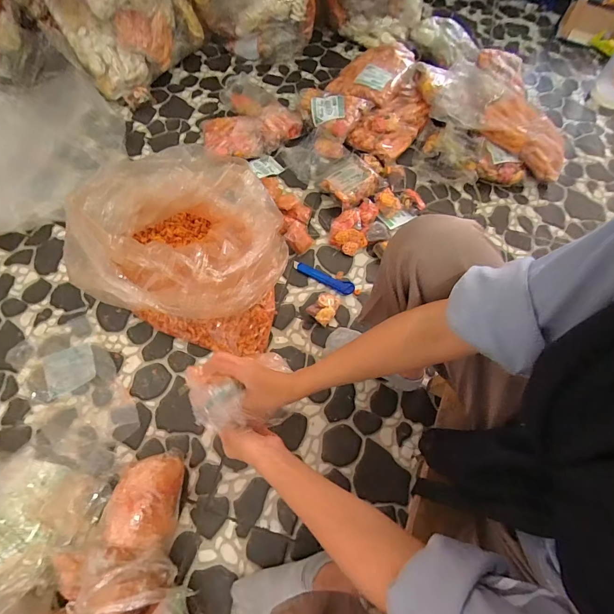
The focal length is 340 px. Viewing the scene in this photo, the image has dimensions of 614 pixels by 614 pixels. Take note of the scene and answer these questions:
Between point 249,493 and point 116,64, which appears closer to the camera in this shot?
point 249,493

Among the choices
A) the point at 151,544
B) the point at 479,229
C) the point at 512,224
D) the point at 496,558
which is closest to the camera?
the point at 496,558

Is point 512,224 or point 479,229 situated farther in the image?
point 512,224

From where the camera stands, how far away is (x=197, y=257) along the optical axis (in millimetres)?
567

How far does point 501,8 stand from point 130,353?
58.33 inches

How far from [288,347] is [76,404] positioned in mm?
427

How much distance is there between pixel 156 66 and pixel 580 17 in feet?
4.155

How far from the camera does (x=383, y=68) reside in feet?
3.107

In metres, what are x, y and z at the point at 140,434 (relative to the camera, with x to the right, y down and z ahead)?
(-0.316, 0.241, 0.653)

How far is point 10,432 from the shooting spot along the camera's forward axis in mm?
636

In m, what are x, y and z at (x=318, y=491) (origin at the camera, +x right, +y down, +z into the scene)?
(0.012, 0.203, 0.378)

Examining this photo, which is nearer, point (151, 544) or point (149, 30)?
point (151, 544)

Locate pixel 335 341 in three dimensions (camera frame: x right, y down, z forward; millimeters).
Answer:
(59, 71, 710)

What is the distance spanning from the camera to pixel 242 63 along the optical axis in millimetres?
1090

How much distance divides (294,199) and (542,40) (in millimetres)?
968

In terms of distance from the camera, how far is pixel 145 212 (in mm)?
673

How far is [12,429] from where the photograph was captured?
2.093ft

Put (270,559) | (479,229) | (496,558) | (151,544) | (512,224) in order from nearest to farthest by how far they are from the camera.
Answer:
(496,558), (479,229), (151,544), (270,559), (512,224)

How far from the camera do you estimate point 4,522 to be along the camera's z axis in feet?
1.695

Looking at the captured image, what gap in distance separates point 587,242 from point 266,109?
903mm

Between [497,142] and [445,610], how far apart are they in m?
0.933

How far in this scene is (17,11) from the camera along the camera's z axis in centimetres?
89.2

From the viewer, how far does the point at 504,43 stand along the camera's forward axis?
1048mm
